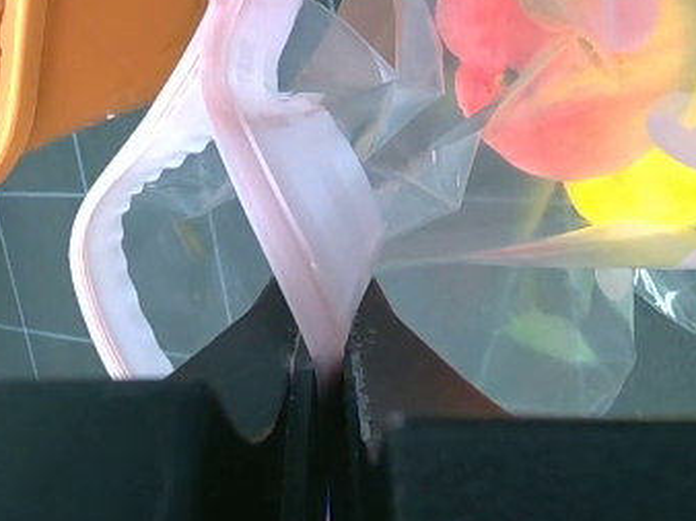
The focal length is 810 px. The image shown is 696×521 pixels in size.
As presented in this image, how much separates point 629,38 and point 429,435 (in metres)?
0.243

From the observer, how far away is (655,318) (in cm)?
36.0

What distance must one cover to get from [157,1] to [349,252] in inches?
9.66

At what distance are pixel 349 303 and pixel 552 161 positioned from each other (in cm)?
17.0

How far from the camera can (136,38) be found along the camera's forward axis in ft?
1.053

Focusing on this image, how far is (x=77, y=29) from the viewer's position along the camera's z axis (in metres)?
0.285

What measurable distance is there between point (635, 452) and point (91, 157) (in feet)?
1.689

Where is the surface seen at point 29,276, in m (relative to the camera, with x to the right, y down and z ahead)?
(-0.232, 0.012, 0.590)

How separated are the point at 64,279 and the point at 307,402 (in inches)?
20.62

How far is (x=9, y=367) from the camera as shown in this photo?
2.114 feet

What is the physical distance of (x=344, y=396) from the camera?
3.19 inches

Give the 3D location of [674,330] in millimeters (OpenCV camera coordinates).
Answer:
(143, 30, 359)

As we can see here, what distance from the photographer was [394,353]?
0.094 meters

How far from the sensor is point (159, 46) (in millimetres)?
337

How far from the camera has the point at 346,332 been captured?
10.1 cm

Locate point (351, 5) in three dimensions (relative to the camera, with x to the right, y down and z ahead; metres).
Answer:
(0.001, -0.122, 0.374)

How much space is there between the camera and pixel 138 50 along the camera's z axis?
326mm
